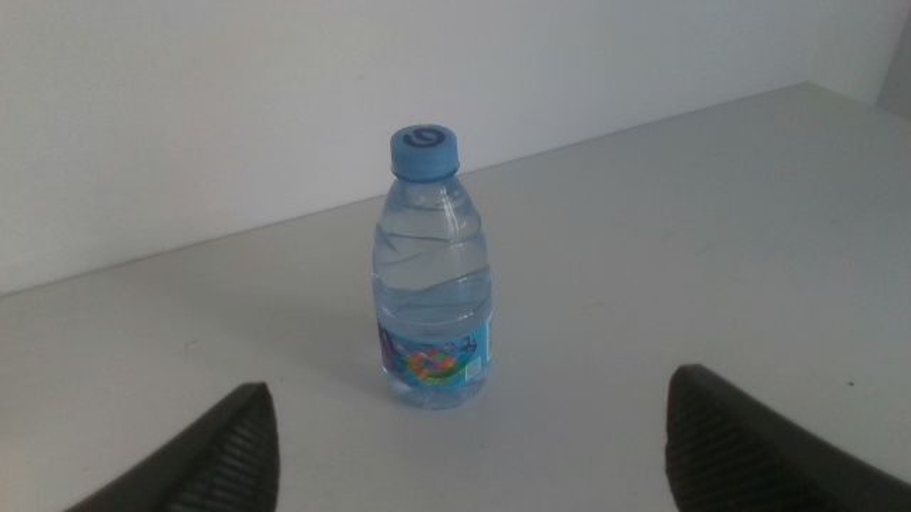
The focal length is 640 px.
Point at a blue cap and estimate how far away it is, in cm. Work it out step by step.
Position in the image: (424, 151)
Edge pixels: (392, 155), (456, 151)
Apparent size = √((456 − 392)² + (155 − 151)²) = 64 px
Physical size ≈ 3.0 cm
Distance = focal length × physical size ÷ apparent size = 640 × 3.0 ÷ 64 = 30.0 cm
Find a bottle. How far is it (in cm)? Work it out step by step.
Position in the image: (424, 361)
Edge pixels: (373, 267), (488, 267)
Apparent size = 488 − 373 = 115 px
Physical size ≈ 6.0 cm
Distance = focal length × physical size ÷ apparent size = 640 × 6.0 ÷ 115 = 33.4 cm
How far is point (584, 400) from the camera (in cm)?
38.5
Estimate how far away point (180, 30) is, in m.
0.43
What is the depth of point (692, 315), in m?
0.45
